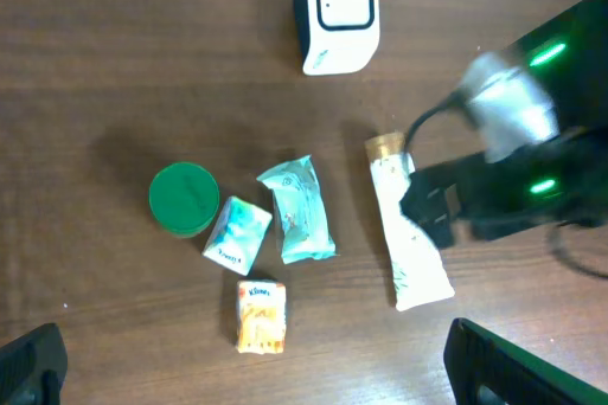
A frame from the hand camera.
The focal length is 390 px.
Q1. Let me know the depth of the teal packet at (289,180). Measure in millimetres. A rough figure will do.
A1. Looks like 421 millimetres.

Q2. Check the distance from my fingertips to the green screw lid. Measure in millimetres. A rough figure will do.
A2. 279 millimetres from the fingertips.

Q3. Please report the left/right offset of the teal packet at (289,180) from the gripper. Measure in millimetres. A rough figure will do.
A3. 33 millimetres to the right to line up with the teal packet at (289,180).

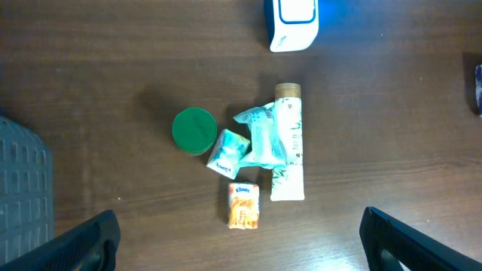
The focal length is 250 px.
Q4. Let me know the depth of the teal packet at (265,157). Measure in millimetres. A rough figure will do.
A4. Looks like 409 millimetres.

Q5. Check the distance from my fingertips to the green screw lid. Measure in millimetres. A rough figure will do.
A5. 279 millimetres from the fingertips.

Q6. Please report the left/right offset of the teal packet at (265,157) from the gripper. Measure in millimetres. A rough figure will do.
A6. 39 millimetres to the right to line up with the teal packet at (265,157).

